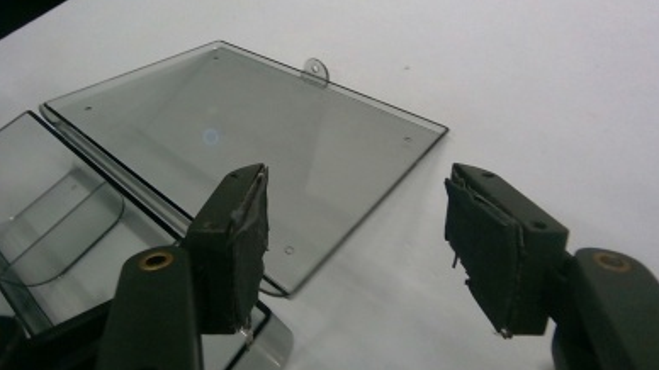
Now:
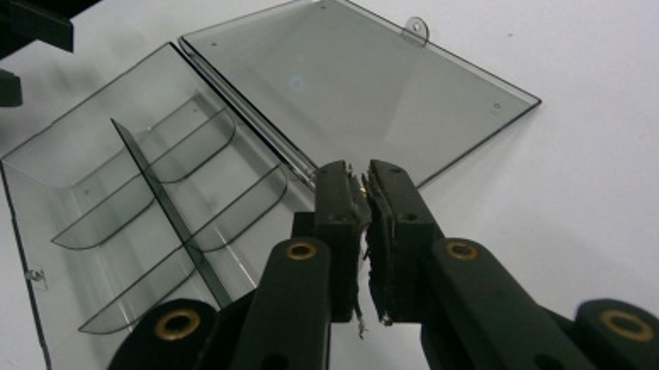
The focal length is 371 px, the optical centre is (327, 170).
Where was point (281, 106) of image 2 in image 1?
[178, 168]
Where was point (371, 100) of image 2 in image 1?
[279, 150]
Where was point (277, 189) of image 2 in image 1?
hidden
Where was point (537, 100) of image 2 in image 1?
[444, 129]
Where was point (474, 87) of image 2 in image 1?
[382, 122]
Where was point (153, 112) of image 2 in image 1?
[16, 197]
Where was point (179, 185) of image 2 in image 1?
[55, 284]
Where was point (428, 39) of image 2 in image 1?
[329, 80]
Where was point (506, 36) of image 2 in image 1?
[404, 69]
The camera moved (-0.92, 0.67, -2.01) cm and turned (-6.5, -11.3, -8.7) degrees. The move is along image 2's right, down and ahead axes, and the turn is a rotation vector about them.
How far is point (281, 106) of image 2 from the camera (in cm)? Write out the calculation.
Match in image 1: (178, 168)
Lens distortion: small
Without the rotation = (178, 168) rotated by (6.5, 11.3, 8.7) degrees = (261, 111)
Disparity in x = 261 - 281 = -20 px
Pixels from centre = 261 - 327 = -66 px
Depth = (focal length * move right - pixels from centre * move ahead) / disparity = (371 * (-0.92) - (-66) * (-2.01)) / (-20) = (-341.32 - 132.66) / (-20) = -473.98 / (-20) = 23.7 cm
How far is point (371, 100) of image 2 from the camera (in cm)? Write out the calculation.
Match in image 1: (279, 150)
Lens distortion: small
Without the rotation = (279, 150) rotated by (6.5, 11.3, 8.7) degrees = (359, 106)
Disparity in x = 359 - 371 = -12 px
Pixels from centre = 359 - 327 = 32 px
Depth = (focal length * move right - pixels from centre * move ahead) / disparity = (371 * (-0.92) - 32 * (-2.01)) / (-12) = (-341.32 - (-64.32)) / (-12) = -277 / (-12) = 23.1 cm
